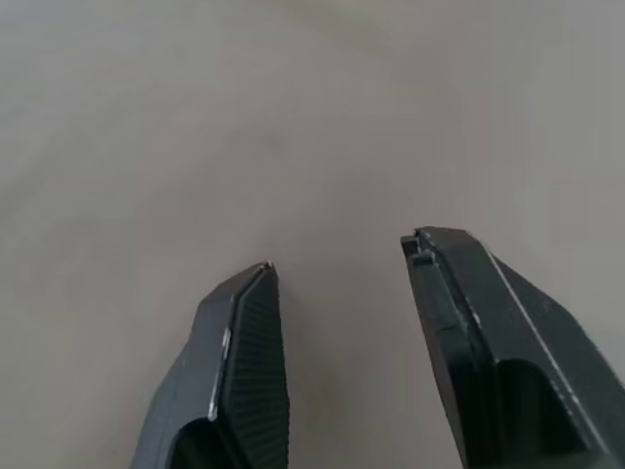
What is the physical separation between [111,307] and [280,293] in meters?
0.036

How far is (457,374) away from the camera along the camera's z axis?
64 millimetres

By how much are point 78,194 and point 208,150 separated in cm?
3.0

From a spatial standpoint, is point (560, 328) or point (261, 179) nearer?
point (560, 328)

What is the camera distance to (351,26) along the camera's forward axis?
0.436 ft

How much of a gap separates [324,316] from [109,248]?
4.8cm

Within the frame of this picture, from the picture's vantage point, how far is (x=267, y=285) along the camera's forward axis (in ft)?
0.292

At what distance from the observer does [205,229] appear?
11.2 cm

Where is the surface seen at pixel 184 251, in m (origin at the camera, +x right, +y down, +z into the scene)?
(-0.028, 0.004, 0.110)

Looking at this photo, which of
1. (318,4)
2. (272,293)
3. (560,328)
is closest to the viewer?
(560,328)

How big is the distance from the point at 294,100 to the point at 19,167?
0.064 metres

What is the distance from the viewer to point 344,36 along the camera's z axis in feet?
0.432

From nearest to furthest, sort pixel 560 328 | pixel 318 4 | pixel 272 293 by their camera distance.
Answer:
pixel 560 328 → pixel 272 293 → pixel 318 4

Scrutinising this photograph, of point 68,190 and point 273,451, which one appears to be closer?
point 273,451

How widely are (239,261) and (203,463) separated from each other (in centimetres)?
5.2

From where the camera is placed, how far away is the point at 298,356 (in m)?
0.103

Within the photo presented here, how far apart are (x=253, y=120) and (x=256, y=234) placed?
29mm

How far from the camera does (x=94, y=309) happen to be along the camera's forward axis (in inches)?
4.14

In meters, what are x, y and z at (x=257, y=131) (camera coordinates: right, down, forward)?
(-0.013, -0.024, 0.120)

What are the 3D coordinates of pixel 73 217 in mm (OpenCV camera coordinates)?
(-52, -4, 108)

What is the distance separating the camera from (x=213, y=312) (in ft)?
0.253

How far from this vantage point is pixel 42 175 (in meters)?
0.109

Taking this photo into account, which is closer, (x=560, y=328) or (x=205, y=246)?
(x=560, y=328)
